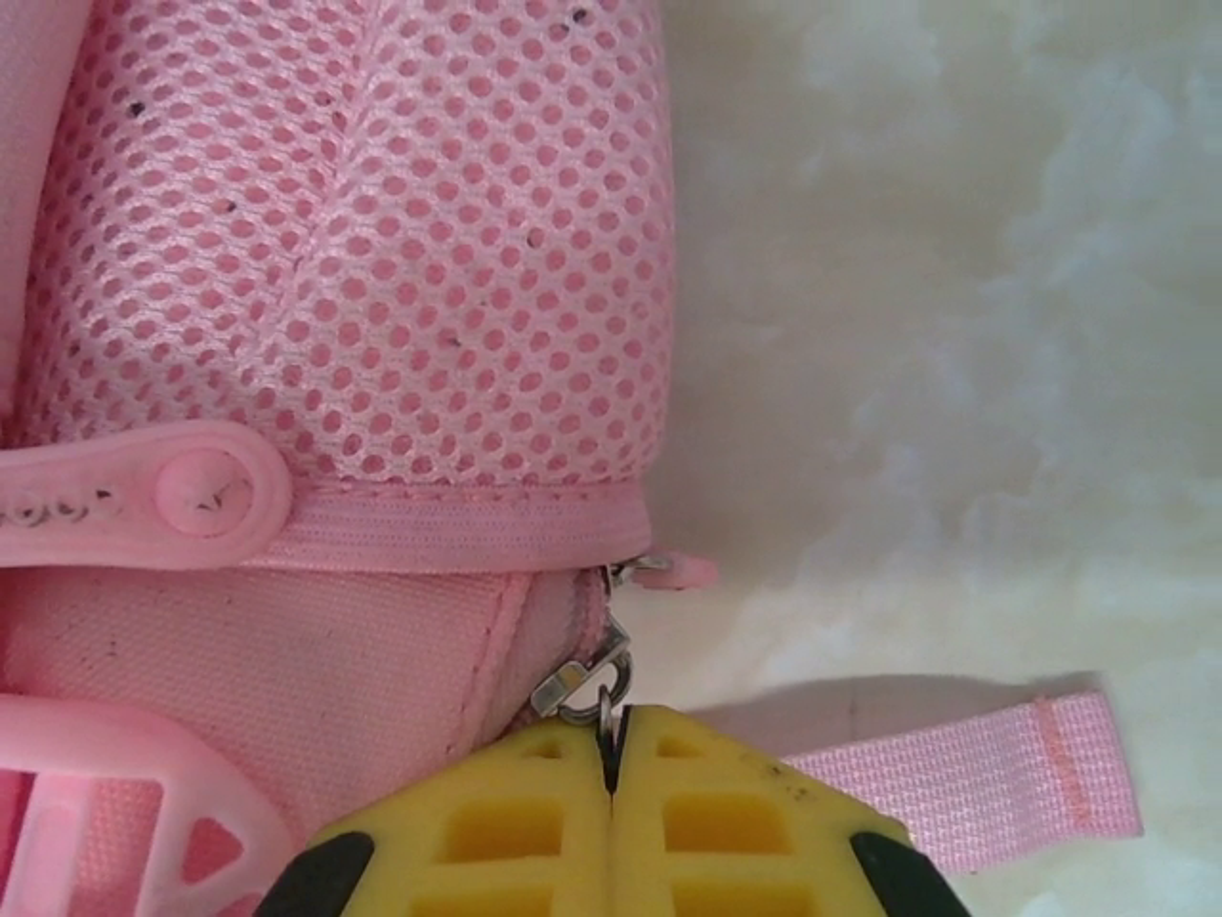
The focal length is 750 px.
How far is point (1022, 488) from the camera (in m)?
0.14
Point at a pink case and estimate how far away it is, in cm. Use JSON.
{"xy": [337, 392], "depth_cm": 7.0}
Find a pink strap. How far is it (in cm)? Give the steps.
Pixel: (995, 788)
Edges: (949, 724), (980, 868)
Span in the image = √((980 - 949)² + (868 - 724)²) = 147 px
Real span ≈ 2.6 cm
Depth = focal length · real span / span in the image = 750 · 2.6 / 147 = 13.3 cm
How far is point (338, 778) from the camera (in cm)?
7.0
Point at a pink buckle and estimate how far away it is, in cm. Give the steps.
Pixel: (193, 495)
Edges: (146, 428), (146, 568)
Span in the image = 568 - 428 = 140 px
Real span ≈ 1.2 cm
Depth = focal length · real span / span in the image = 750 · 1.2 / 140 = 6.4 cm
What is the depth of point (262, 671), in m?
0.07
